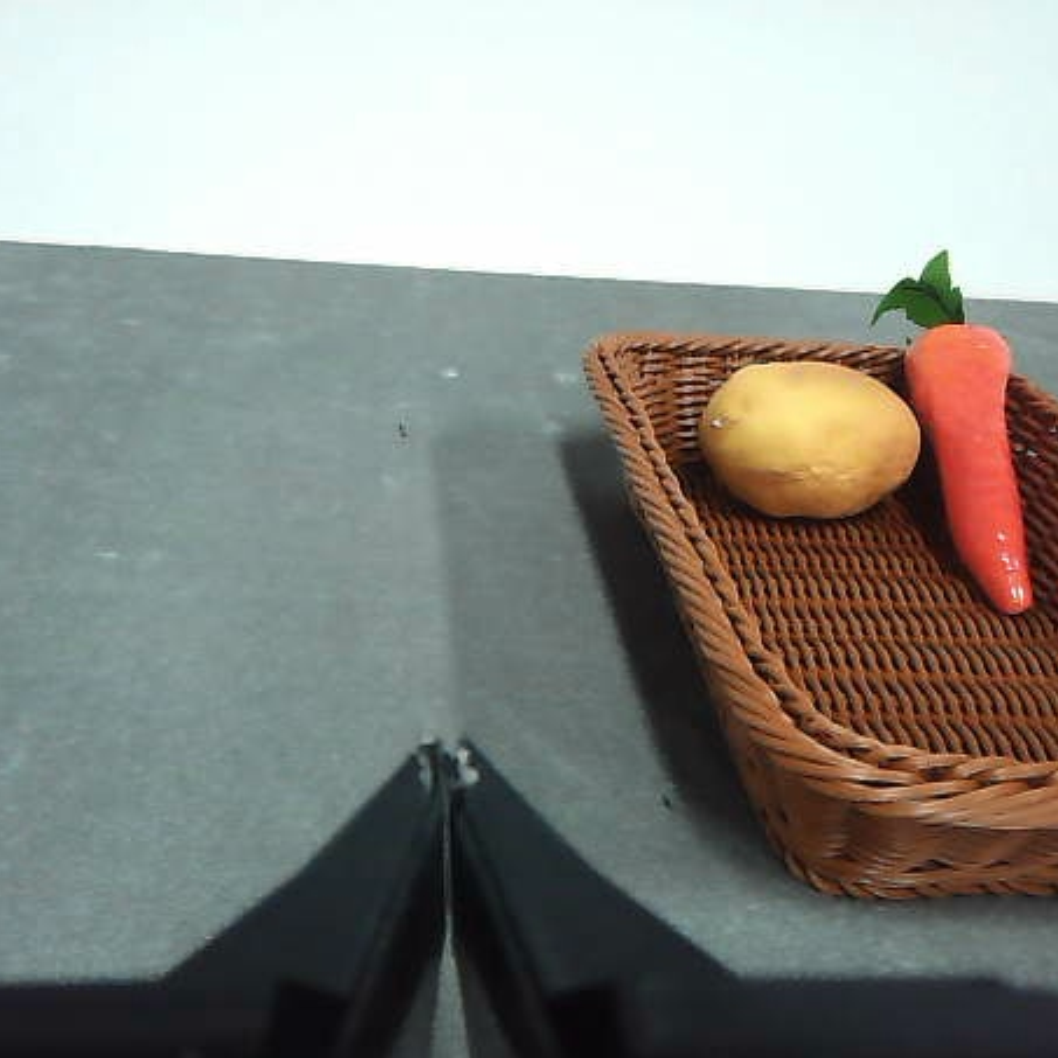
[INFO] the tan potato span across: 59 mm.
[INFO] the tan potato depth value: 398 mm.
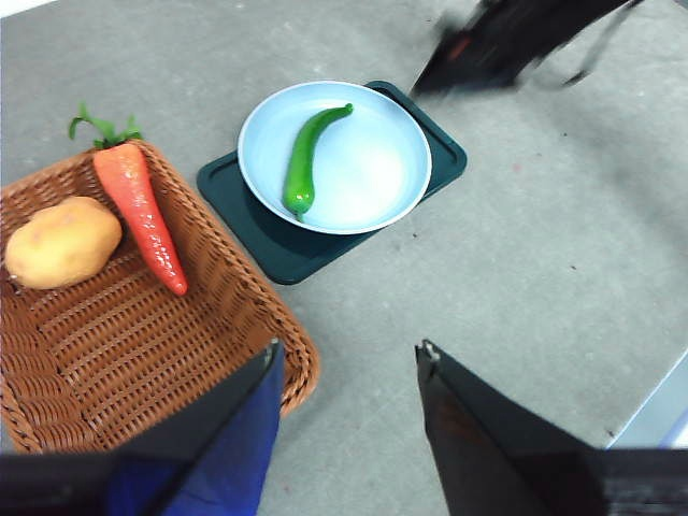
[INFO] the potato span across: 63 mm.
[INFO] the potato depth value: 391 mm.
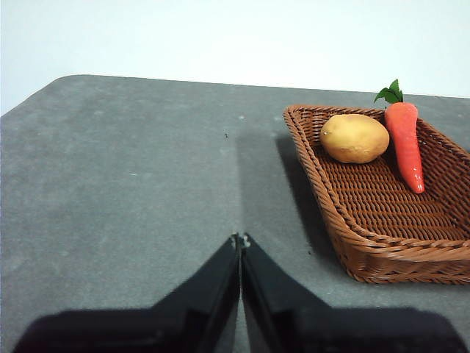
[INFO] the woven wicker basket depth value: 340 mm.
